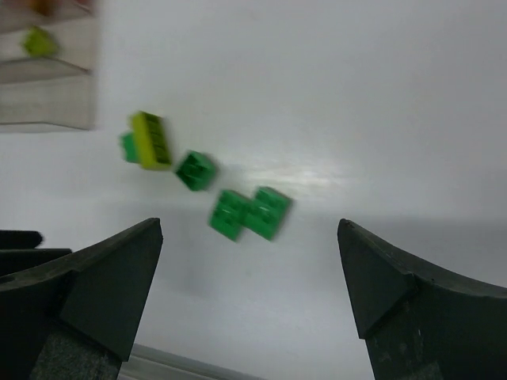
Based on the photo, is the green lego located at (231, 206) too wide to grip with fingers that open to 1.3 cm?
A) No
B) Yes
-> B
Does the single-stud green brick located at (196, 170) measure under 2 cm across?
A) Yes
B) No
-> B
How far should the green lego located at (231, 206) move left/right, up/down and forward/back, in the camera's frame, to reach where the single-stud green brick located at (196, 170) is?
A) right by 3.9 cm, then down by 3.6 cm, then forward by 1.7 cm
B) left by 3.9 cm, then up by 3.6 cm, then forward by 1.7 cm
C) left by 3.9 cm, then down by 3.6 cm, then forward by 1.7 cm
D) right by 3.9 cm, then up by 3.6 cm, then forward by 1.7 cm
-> B
